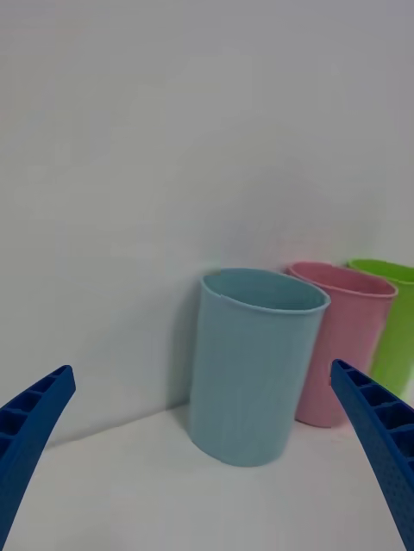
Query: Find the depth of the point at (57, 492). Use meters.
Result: 0.375 m
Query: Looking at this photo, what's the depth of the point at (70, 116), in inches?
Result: 13.3 in
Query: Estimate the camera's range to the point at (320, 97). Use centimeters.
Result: 50.7 cm
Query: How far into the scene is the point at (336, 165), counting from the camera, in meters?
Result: 0.567 m
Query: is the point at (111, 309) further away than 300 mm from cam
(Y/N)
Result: Y
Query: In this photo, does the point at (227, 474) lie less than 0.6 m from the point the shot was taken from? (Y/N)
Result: Y
